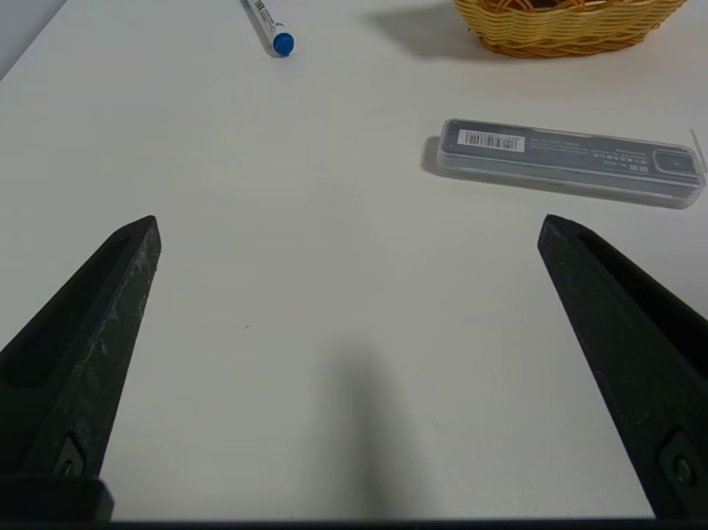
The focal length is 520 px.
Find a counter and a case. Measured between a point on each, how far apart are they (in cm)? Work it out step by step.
Counter: at (306, 287), depth ≈ 24.2 cm
Case: at (570, 162), depth ≈ 26.6 cm
Gap in the image plane ≈ 14.9 cm
Depth gap = 26.6 − 24.2 = 2.4 cm
Straight-line distance = √(gap in the image plane² + depth gap²) = √(14.9² + 2.4²) = 15.1 cm
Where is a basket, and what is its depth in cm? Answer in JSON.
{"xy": [576, 18], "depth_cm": 33.3}
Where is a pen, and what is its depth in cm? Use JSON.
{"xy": [267, 14], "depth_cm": 41.6}
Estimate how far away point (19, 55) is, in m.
0.44
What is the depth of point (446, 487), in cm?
17.9
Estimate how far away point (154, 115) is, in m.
0.35
